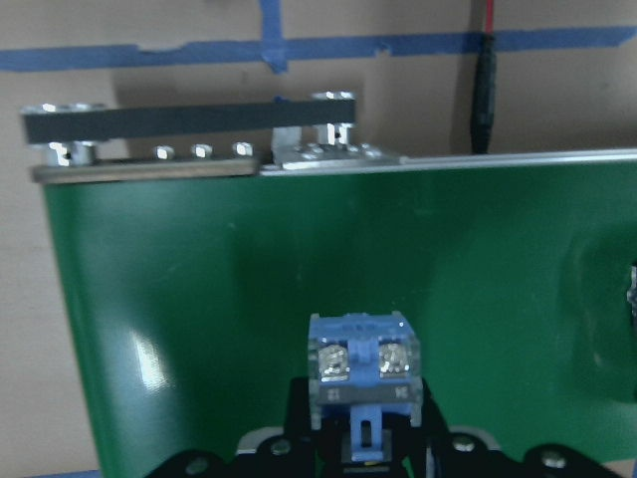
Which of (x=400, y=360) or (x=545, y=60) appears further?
(x=545, y=60)

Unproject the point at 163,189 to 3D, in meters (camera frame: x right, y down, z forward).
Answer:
(-0.055, -0.017, 0.158)

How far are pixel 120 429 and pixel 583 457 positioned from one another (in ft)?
0.54

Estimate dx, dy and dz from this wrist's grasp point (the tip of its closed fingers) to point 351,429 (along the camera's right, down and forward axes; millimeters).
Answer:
(-4, -7, -38)

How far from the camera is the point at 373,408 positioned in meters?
0.12

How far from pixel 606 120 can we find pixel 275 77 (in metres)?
0.18

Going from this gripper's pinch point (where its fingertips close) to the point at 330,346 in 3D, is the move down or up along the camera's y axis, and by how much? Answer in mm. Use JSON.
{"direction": "up", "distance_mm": 28}

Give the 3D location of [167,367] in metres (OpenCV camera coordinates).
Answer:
(-0.060, 0.050, 0.178)

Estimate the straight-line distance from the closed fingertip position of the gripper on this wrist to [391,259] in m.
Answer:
0.05

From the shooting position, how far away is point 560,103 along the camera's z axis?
24.2cm

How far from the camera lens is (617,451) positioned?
213 mm

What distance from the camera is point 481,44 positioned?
22.8 cm

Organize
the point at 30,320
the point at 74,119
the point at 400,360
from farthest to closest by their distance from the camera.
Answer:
the point at 30,320 → the point at 74,119 → the point at 400,360

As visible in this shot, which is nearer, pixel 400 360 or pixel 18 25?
pixel 400 360

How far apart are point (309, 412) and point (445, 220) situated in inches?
3.29

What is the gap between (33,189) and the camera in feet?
0.75

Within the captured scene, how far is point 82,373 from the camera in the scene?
0.583 ft

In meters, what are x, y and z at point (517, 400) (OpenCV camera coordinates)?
(0.084, 0.070, 0.198)

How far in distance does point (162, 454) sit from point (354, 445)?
107 mm

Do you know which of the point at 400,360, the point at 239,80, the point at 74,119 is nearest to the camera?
the point at 400,360

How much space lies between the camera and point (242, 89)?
0.22 metres

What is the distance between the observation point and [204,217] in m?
0.16

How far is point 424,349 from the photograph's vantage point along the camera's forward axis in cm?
18.5

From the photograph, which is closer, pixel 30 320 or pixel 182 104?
pixel 182 104

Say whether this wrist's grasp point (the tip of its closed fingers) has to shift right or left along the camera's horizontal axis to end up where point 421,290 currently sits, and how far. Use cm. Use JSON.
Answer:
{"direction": "right", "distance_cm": 2.6}

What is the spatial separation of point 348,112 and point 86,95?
12.8 cm

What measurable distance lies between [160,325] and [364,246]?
0.269ft
